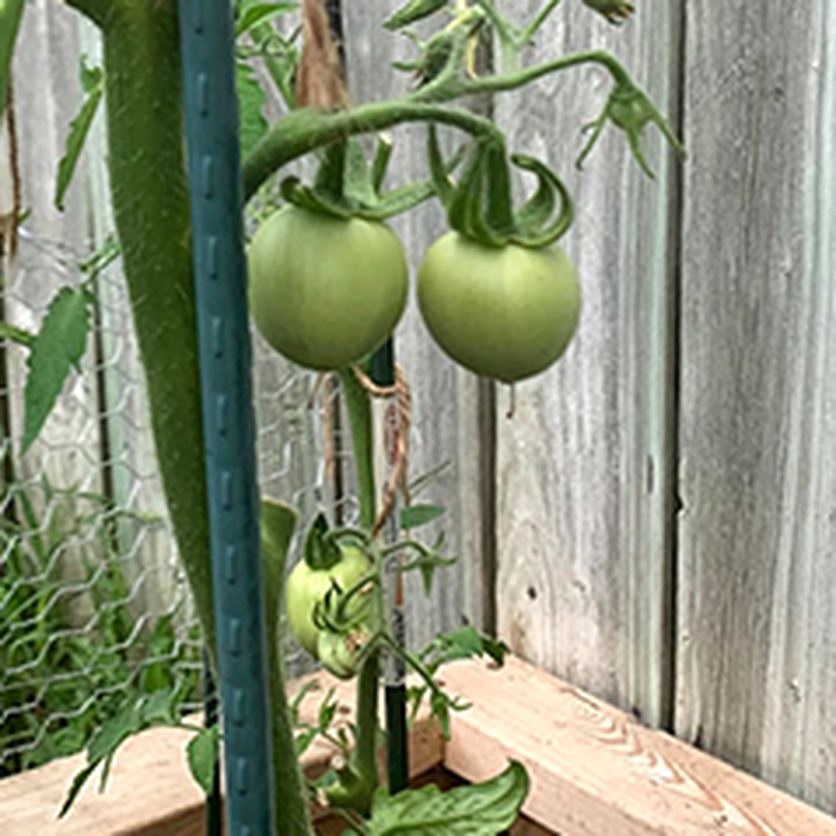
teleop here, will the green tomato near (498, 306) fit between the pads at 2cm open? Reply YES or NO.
NO
